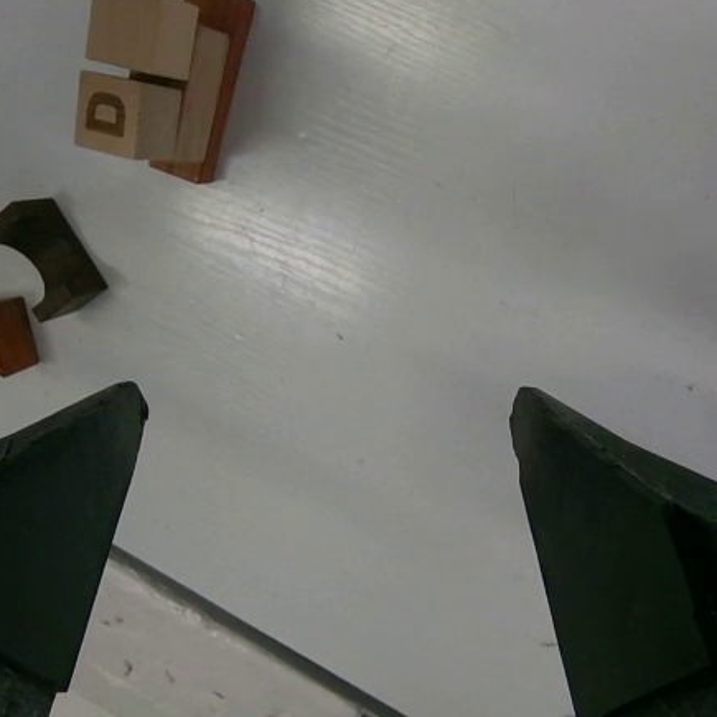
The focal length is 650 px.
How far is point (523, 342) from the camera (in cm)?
30.5
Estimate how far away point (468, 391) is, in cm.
31.8
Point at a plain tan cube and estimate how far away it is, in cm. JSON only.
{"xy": [142, 28], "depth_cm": 24.4}
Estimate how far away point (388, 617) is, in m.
0.364
